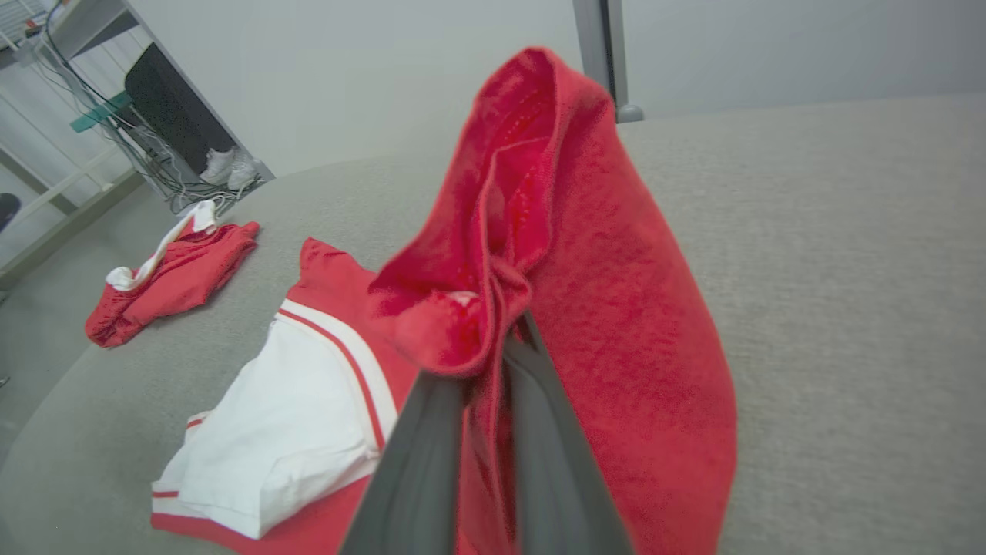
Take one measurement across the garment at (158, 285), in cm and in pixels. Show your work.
Physical size ≈ 18.0 cm
Edges: (91, 339), (236, 225)
Size in the image = √((236 − 91)² + (339 − 225)²) = 184 px
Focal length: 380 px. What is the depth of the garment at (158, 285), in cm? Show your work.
Distance from the camera = focal length × physical size ÷ size in the image = 380 × 18.0 ÷ 184 = 37.2 cm
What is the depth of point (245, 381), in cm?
24.0
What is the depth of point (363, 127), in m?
0.855
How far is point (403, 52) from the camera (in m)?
0.680
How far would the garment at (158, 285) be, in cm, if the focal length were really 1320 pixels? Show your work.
Distance from the camera = focal length × physical size ÷ size in the image = 1320 × 18.0 ÷ 184 = 129.1 cm
